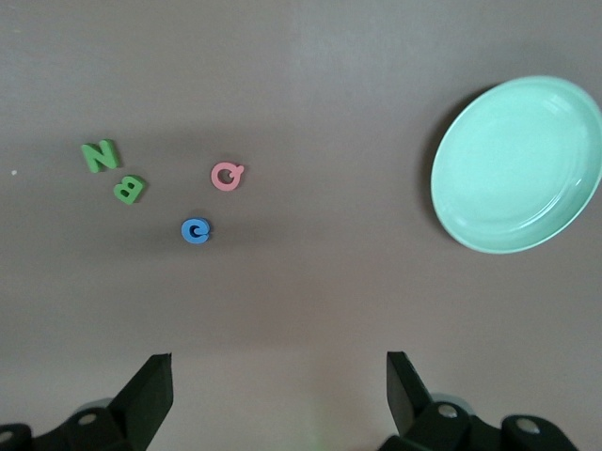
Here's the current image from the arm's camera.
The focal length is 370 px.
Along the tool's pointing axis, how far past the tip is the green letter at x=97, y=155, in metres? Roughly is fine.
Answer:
0.24
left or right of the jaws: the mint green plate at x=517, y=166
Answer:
right
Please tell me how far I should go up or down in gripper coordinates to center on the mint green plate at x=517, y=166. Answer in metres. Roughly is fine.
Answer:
up by 0.10
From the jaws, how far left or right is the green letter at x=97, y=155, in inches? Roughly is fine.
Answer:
left by 8
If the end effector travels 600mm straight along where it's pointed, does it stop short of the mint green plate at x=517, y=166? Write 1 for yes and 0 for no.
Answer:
0
